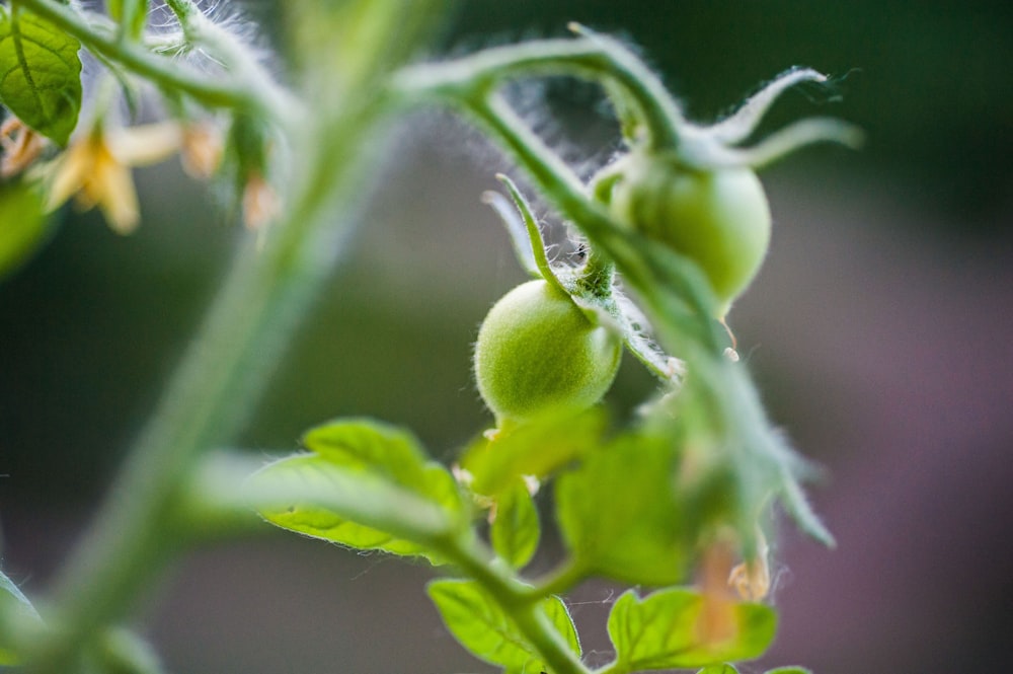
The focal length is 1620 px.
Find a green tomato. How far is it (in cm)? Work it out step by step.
Pixel: (700, 219)
Opposite edges: (625, 170), (763, 257)
Size in the image = √((763 - 625)² + (257 - 170)²) = 163 px
True size ≈ 1.6 cm
Depth = focal length · true size / size in the image = 1620 · 1.6 / 163 = 15.9 cm
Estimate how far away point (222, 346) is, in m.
0.131
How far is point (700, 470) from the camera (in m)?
0.141
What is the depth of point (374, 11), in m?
0.141
